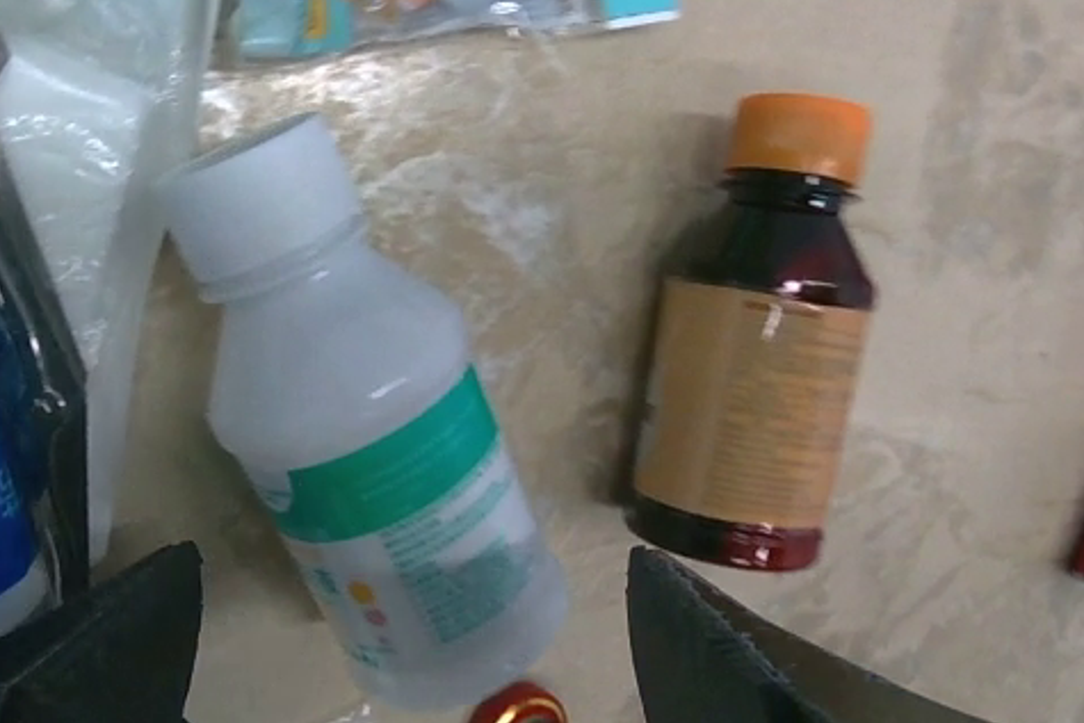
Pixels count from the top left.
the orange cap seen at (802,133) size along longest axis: 2.7 centimeters
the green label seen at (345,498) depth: 13.7 centimeters
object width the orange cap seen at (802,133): 1.5 centimeters
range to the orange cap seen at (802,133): 18.2 centimeters
